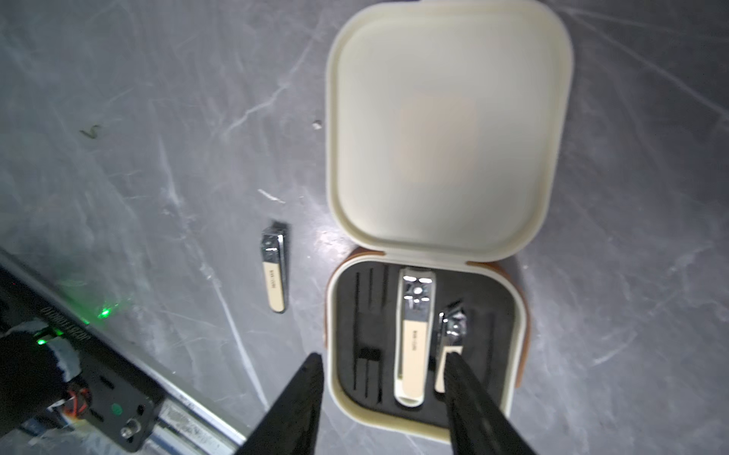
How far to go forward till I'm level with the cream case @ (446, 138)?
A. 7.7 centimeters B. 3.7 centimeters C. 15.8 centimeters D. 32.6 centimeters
A
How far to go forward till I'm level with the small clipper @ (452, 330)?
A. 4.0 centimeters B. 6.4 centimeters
A
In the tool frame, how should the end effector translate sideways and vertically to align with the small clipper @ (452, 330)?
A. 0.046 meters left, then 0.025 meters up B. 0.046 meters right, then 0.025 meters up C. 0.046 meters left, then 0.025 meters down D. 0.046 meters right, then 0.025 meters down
D
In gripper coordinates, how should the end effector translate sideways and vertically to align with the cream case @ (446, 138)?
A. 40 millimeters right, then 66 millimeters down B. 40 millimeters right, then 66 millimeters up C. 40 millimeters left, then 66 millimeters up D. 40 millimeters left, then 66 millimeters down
B
